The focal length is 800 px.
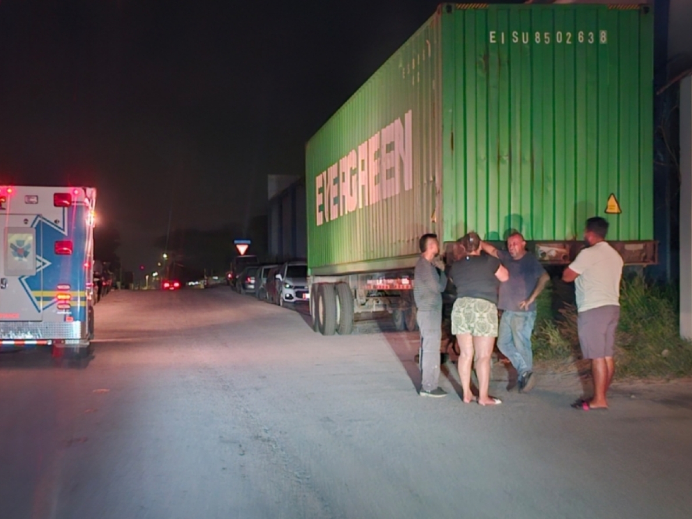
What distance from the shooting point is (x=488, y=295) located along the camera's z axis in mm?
8639

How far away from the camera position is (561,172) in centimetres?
1043

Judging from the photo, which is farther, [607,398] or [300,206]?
[300,206]

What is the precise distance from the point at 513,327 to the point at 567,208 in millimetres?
2048

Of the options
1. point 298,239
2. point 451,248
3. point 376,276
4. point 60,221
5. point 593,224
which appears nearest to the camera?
point 593,224

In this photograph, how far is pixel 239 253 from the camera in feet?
201

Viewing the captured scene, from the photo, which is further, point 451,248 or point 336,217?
point 336,217

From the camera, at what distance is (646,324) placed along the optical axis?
35.9ft

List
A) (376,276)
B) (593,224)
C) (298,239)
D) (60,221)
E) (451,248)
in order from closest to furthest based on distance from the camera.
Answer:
(593,224) < (451,248) < (60,221) < (376,276) < (298,239)

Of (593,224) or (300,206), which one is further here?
(300,206)

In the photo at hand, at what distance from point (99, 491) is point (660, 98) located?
412 inches

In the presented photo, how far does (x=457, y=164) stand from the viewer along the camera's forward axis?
10.3 metres

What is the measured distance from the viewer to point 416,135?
1145 centimetres

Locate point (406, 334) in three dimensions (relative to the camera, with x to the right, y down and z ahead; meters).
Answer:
(1.26, 1.56, 16.73)

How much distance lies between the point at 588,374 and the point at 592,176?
8.45ft

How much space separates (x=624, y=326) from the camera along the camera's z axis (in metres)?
11.1

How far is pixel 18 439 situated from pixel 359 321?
12.0 meters

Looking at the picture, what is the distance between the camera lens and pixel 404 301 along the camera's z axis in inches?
621

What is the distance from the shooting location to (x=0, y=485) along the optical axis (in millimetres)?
6179

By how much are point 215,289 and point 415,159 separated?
35.8 meters

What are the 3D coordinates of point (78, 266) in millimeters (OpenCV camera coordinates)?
(-4282, 117, 12880)

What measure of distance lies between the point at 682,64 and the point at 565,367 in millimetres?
6314

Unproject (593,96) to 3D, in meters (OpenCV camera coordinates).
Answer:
(3.24, -2.13, 10.53)
